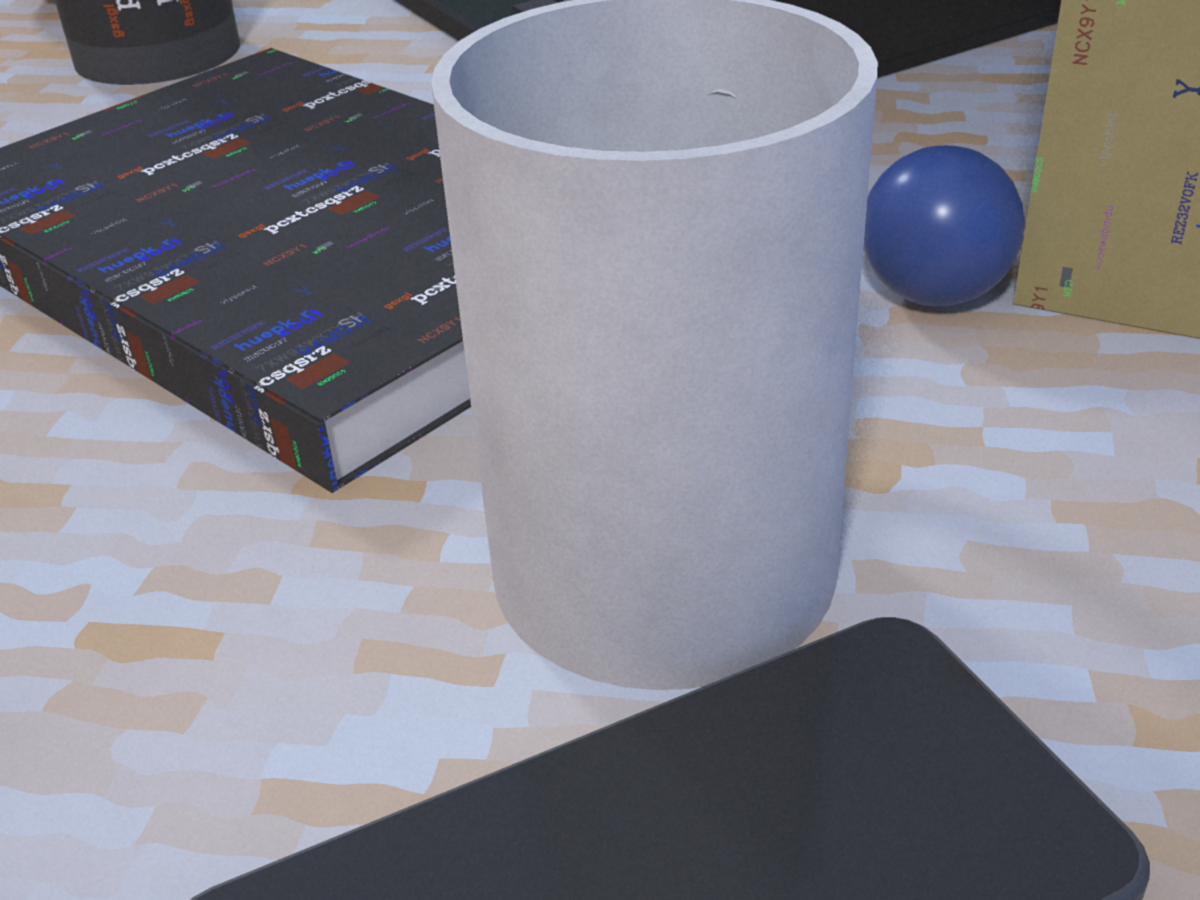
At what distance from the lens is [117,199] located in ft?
1.325

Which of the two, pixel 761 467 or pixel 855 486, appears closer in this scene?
pixel 761 467

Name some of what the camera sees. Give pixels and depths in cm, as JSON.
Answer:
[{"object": "ball", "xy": [943, 225], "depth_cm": 34.6}]

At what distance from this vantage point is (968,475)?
0.314 meters

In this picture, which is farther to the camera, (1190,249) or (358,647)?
(1190,249)

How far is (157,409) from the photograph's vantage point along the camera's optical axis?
0.351 meters

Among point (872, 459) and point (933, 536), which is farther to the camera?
point (872, 459)

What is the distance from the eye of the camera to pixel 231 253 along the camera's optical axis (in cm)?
37.3

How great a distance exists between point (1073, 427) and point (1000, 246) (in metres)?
0.053

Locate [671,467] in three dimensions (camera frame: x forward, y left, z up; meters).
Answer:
(0.232, -0.012, -0.003)

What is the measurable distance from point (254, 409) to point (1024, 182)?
25.3 cm

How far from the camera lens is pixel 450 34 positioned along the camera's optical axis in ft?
1.826

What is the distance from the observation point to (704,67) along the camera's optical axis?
10.30 inches

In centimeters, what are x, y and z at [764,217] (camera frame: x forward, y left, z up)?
(20.8, -2.5, 3.6)

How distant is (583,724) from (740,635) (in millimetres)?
34

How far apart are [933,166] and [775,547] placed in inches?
5.70

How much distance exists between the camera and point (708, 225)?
0.206 m

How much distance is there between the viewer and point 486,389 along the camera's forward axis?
24.4 cm
